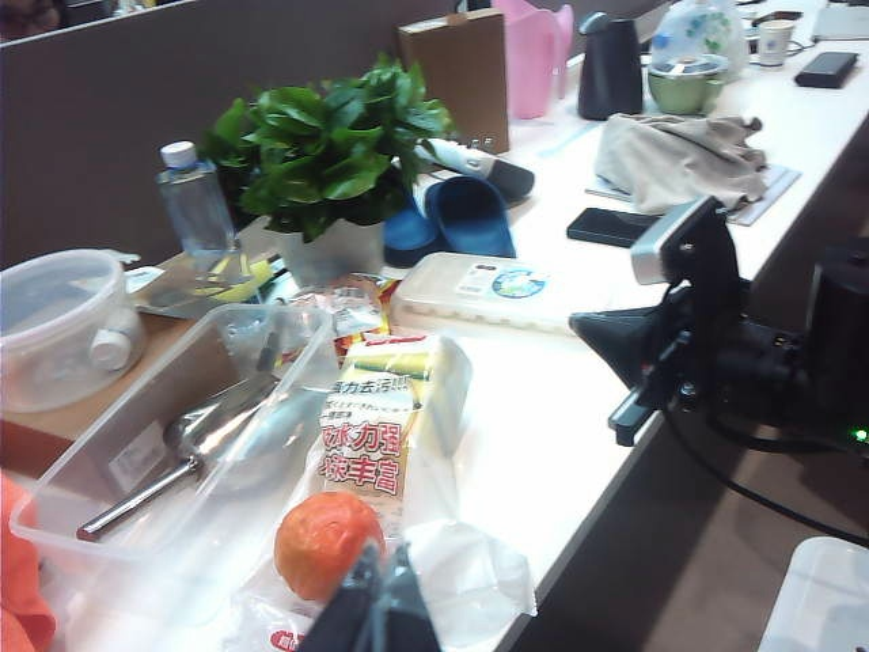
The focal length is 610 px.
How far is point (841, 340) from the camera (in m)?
0.319
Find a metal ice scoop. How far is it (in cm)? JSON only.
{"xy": [209, 425], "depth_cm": 57.1}
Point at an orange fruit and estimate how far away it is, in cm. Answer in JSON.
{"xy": [326, 542], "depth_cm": 43.9}
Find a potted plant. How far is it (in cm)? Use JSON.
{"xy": [333, 144], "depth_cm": 64.2}
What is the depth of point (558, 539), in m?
0.480
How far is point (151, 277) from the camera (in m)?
0.681
